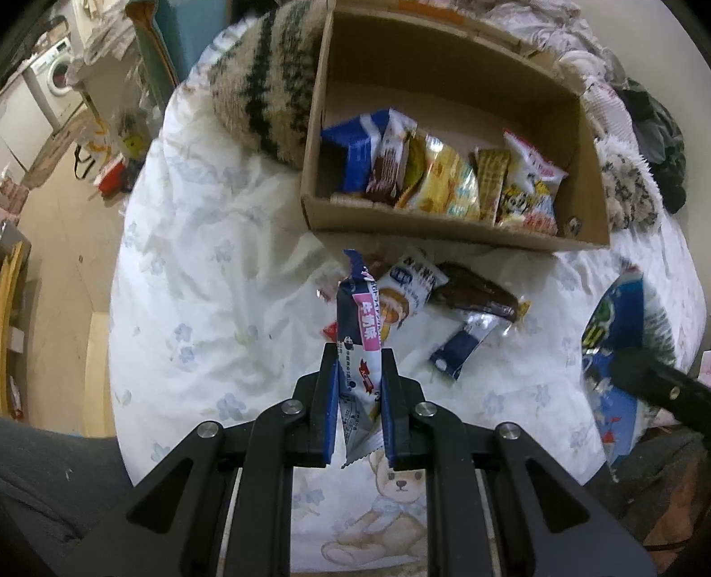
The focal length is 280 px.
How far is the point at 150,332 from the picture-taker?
0.602 feet

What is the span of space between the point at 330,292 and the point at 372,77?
9.16 inches

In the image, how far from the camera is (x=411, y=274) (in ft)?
0.677

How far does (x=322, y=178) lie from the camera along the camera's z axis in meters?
0.229

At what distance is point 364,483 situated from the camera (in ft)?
0.532

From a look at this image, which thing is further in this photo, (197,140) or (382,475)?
(197,140)

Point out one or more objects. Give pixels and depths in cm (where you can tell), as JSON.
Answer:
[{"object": "washing machine", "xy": [55, 78]}, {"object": "striped furry cushion", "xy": [266, 92], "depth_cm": 20.4}, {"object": "flowered white sheet", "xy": [198, 276], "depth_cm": 20.4}, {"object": "cardboard box", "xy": [450, 229]}]

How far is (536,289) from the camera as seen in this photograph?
0.244m

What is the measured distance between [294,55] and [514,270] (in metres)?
0.313

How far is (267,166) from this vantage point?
0.250 metres

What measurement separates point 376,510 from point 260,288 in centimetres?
19.2

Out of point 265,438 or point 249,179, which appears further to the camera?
point 249,179

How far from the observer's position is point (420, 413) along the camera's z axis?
0.076 metres

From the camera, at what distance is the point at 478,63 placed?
0.184m

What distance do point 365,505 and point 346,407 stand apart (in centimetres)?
12.1

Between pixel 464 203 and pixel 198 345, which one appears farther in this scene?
pixel 464 203

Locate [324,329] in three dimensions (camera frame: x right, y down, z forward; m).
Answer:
(-0.023, 0.031, 0.203)

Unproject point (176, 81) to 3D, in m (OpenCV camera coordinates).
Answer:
(-0.321, -0.368, 0.308)
